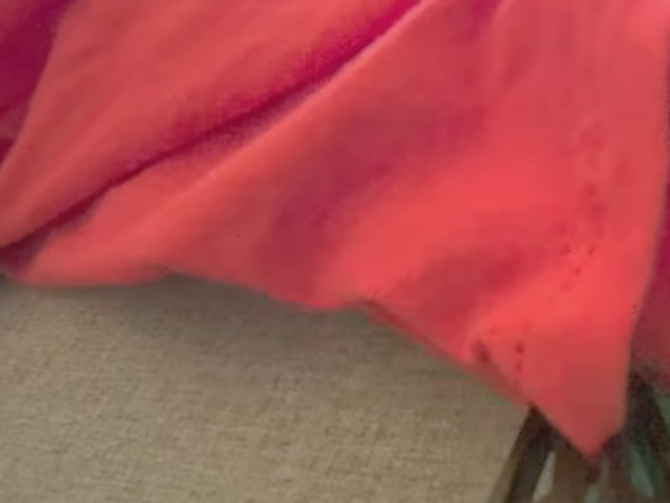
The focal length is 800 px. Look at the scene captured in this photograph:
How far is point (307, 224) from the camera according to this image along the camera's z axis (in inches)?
4.54

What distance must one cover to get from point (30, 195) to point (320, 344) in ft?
0.19

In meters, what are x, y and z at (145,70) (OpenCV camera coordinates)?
(-0.030, -0.030, 0.146)

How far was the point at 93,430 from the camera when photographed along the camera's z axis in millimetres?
161

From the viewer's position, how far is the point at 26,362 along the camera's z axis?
0.608 ft

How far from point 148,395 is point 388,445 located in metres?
0.05

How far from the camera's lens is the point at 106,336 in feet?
0.58

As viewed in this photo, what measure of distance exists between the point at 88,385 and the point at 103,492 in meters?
0.03

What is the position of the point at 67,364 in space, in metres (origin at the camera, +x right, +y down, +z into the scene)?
(-0.050, 0.022, 0.179)

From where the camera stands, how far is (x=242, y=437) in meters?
0.14

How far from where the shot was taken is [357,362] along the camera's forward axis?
0.14 meters

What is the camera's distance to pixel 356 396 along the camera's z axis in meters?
0.13

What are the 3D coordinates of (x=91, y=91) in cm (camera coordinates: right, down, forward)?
(-4.0, -2.7, 15.5)

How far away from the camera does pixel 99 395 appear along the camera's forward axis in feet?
0.55

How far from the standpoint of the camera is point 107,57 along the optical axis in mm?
153
